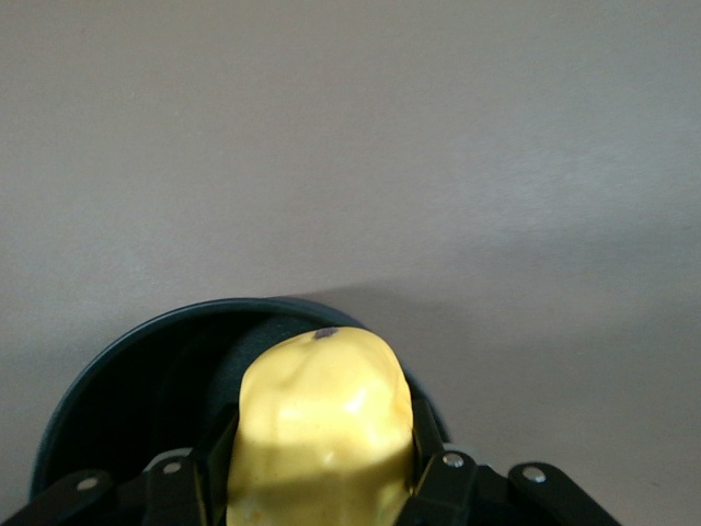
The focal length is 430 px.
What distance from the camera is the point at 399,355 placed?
0.813 ft

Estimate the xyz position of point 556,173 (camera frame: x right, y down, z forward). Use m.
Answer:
(0.119, -0.053, 0.247)

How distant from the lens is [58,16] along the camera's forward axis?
0.820 feet

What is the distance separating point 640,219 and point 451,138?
4.74 inches

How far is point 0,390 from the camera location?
249 mm

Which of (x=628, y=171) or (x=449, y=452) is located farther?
(x=628, y=171)

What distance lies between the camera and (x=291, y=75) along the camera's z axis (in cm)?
24.9

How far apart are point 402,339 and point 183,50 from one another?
0.702 feet

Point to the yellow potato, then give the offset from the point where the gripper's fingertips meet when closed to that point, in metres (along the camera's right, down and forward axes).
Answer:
[319, 423], offset (0.001, -0.014, -0.042)

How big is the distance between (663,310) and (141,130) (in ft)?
1.06

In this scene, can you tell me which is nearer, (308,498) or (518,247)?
(308,498)

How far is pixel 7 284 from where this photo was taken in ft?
0.82

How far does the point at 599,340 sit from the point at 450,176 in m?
0.13

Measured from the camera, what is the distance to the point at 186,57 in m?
0.25

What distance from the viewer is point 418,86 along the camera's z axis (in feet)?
0.81

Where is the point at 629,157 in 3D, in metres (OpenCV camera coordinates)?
(0.162, -0.063, 0.246)

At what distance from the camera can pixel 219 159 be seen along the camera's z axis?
0.816ft
